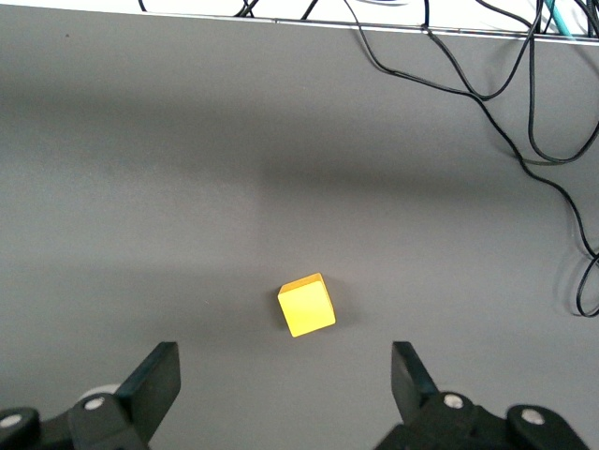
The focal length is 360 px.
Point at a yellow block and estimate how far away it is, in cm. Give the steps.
Position in the image: (304, 300)
Endpoints: (284, 313), (329, 297)
Size in the image = √((329 − 284)² + (313 − 297)²) = 48 px
Real size ≈ 5.1 cm
Depth = focal length × real size ÷ size in the image = 360 × 5.1 ÷ 48 = 38.2 cm
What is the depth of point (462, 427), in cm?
9.4
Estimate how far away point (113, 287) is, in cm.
44.7
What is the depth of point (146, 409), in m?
0.121
